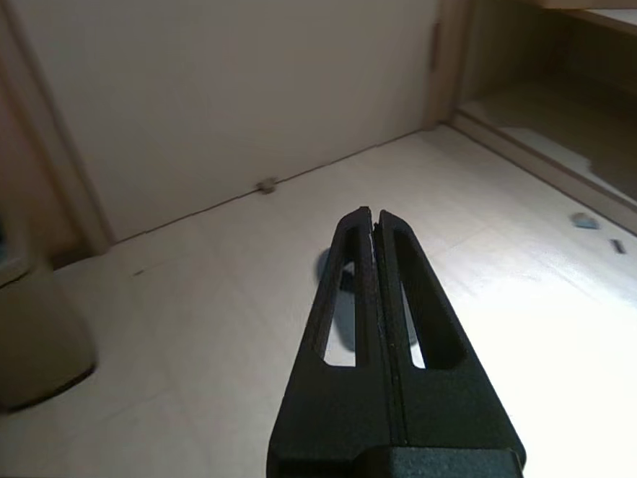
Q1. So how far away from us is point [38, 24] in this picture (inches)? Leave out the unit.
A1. 31.5

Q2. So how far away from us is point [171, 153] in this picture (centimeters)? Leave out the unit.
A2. 105.5

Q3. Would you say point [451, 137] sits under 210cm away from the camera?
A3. Yes.

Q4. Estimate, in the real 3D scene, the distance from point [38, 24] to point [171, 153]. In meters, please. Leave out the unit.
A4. 0.340

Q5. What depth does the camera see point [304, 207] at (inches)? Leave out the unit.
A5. 46.5

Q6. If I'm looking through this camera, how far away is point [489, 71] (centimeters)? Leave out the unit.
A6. 140.6

